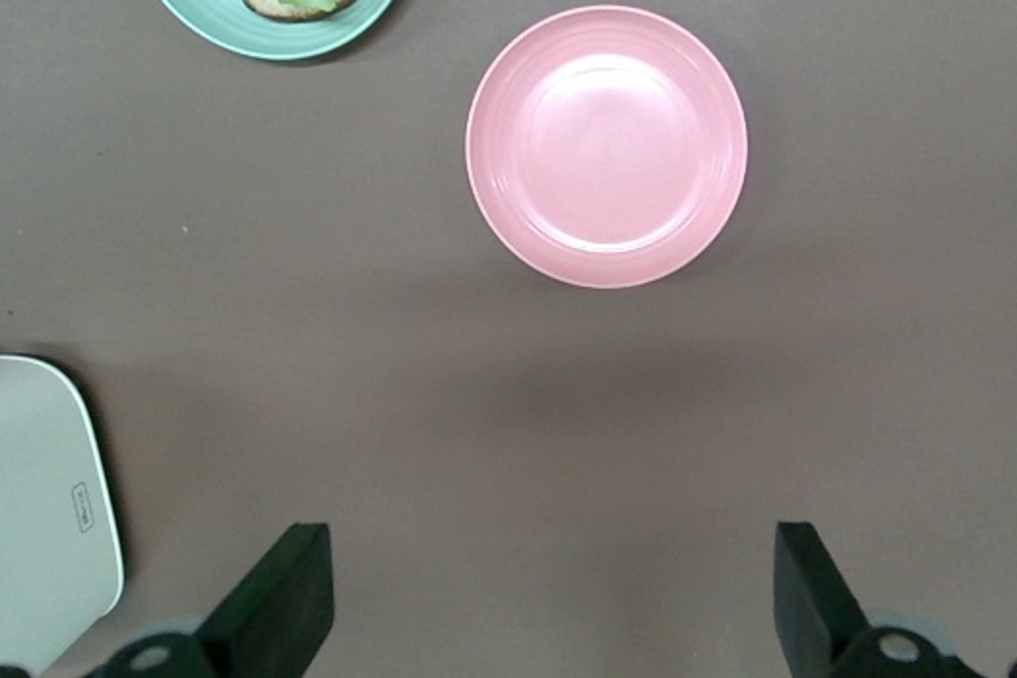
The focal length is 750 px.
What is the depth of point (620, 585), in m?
0.619
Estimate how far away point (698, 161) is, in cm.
54.2
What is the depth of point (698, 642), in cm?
62.8
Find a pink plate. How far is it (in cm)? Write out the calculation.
Pixel: (607, 148)
Endpoints: (465, 147), (748, 147)
Size in pixels = 748 − 465 = 283 px
Physical size ≈ 19.9 cm
Depth = focal length × physical size ÷ size in pixels = 750 × 19.9 ÷ 283 = 52.7 cm
